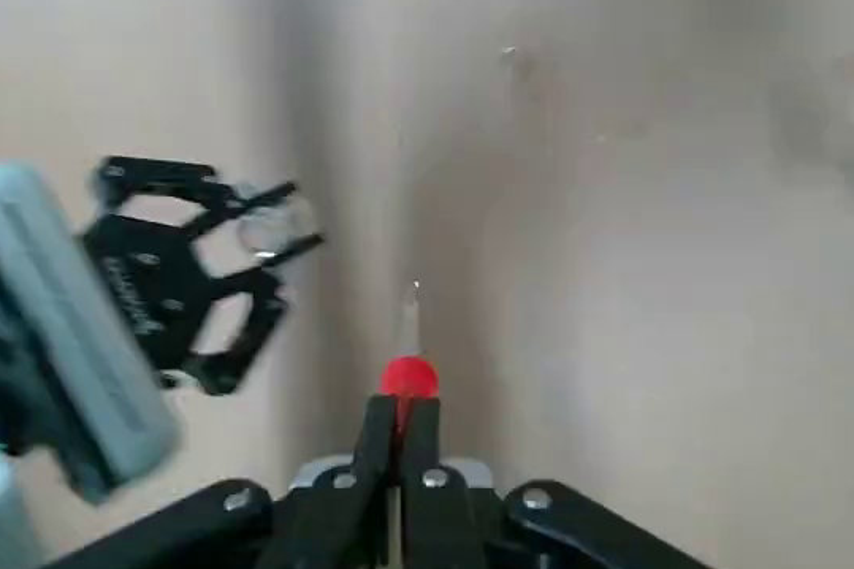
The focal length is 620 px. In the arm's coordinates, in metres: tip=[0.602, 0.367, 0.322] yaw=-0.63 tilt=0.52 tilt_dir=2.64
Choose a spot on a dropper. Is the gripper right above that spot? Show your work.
Dropper: pixel (409, 379)
Going straight down, the gripper lands at: (654, 218)
Error right in the picture ≈ -0.003 m
Error up in the picture ≈ 0.009 m (as if seen from straight overhead; perspective puts the point's pixel below the landing spot)
Picture right, in the arm's axes = (cos(yaw), sin(yaw)) = (cos(-0.63), sin(-0.63)) = (0.808, -0.589)
Picture up, in the arm's axes = (-sin(yaw), cos(yaw)) = (0.589, 0.808)
Move = error right × picture right + error up × picture up = -0.003 × (0.808, -0.589) + 0.009 × (0.589, 0.808) = (0.003, 0.009) m
New position = tip + move = (0.602, 0.367) + (0.003, 0.009) = (0.605, 0.376) m
Length of the move = √(0.003² + 0.009²) = 0.009 m
Lined up (within 0.02 m)? 0.009 < 0.02, so yes
